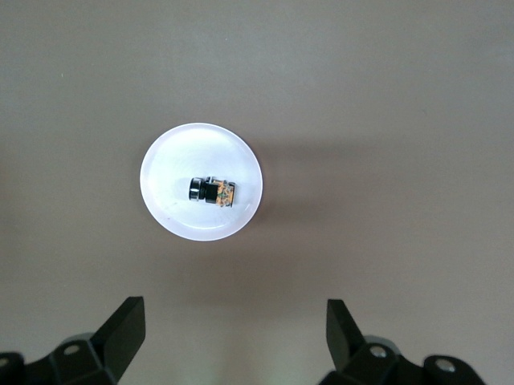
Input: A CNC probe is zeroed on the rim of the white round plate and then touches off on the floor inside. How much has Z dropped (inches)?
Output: 0.6
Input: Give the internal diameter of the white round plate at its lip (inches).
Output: 6.9
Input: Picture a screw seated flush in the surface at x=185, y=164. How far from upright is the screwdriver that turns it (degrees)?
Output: 2
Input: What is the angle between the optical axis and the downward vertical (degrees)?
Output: 15
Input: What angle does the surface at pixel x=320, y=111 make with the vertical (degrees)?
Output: 90
